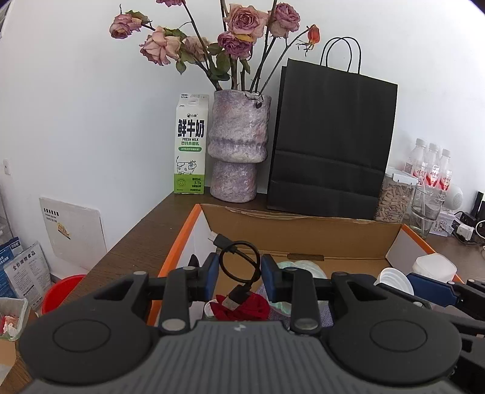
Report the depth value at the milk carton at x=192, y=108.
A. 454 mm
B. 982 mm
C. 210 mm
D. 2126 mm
A. 454 mm
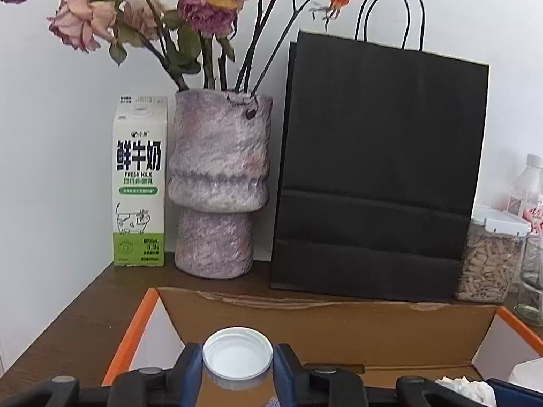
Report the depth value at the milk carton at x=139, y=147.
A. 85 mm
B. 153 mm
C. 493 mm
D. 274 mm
C. 493 mm
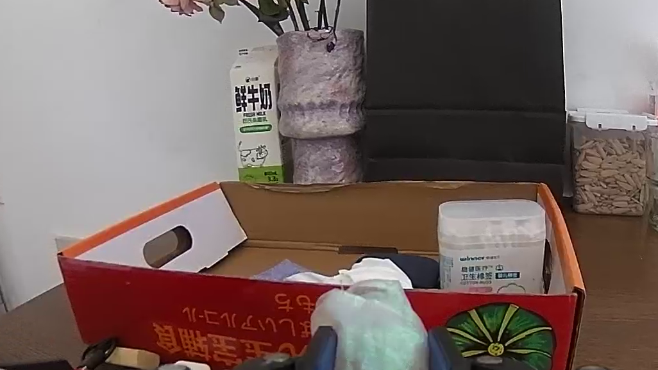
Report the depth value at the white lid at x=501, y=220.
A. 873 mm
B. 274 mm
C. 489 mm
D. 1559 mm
B. 274 mm
